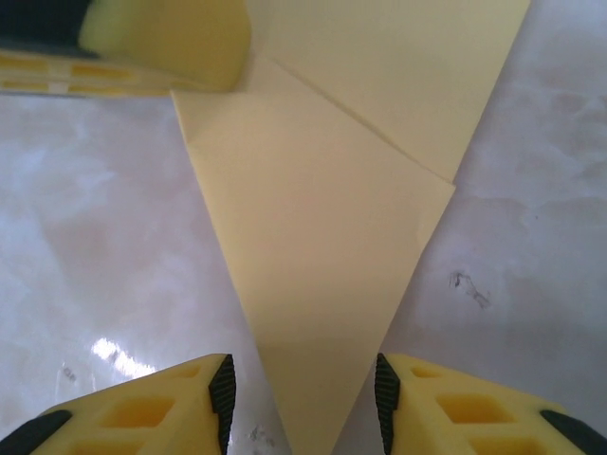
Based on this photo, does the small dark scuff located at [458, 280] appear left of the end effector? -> no
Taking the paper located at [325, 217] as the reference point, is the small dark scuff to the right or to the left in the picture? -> right
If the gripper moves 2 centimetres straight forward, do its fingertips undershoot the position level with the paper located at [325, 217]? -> yes
